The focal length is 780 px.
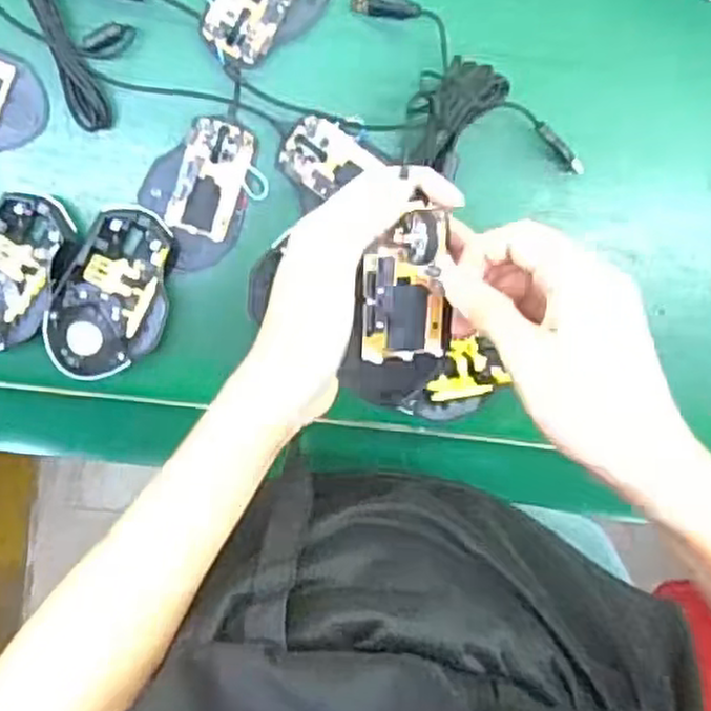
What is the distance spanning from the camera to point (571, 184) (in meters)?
0.591

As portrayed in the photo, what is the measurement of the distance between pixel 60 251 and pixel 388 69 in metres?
0.261

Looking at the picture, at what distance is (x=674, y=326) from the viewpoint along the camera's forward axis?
1.997 feet

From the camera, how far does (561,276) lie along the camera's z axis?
362 millimetres

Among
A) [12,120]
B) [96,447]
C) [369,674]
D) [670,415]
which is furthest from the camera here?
[96,447]

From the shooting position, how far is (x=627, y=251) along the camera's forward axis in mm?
602

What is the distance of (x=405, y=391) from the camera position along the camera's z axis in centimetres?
56.4

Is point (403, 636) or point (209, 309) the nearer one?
point (403, 636)

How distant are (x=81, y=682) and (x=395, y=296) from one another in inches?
9.15

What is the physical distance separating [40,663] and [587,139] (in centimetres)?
48.7

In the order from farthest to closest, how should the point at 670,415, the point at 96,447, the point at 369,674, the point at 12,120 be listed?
the point at 96,447, the point at 12,120, the point at 670,415, the point at 369,674

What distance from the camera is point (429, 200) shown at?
1.279 ft

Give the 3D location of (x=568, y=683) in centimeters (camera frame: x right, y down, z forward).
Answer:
(9.9, 15.4, 38.9)

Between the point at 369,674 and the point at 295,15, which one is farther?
the point at 295,15

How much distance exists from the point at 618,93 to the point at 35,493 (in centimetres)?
109.8

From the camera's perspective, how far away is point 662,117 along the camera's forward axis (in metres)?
0.574

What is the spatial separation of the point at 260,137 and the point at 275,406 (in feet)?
0.824

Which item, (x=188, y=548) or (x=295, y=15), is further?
(x=295, y=15)

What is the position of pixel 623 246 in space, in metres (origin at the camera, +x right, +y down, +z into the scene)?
(0.194, -0.081, 0.602)

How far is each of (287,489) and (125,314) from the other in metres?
0.187

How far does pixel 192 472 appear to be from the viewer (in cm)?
36.7

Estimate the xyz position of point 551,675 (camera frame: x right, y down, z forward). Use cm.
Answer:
(9.0, 14.9, 38.4)

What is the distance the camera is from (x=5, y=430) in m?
0.553
